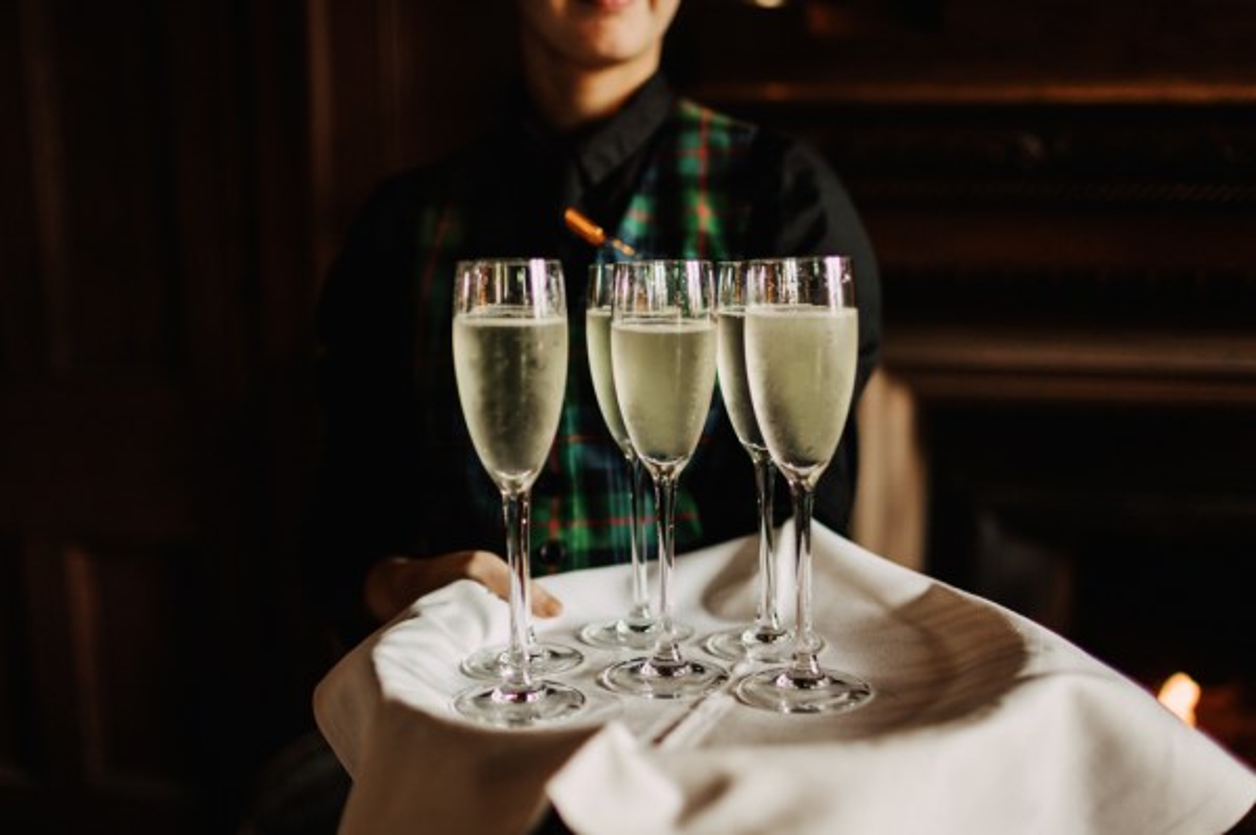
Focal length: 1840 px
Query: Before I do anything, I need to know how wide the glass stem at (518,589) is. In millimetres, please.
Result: 8 mm
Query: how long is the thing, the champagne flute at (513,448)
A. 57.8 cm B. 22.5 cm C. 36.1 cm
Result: B.
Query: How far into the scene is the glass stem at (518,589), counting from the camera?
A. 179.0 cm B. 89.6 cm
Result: B.
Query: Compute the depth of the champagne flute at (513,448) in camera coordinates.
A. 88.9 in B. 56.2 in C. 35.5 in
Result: C.
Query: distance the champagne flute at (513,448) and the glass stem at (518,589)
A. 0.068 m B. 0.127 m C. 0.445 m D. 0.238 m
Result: A.
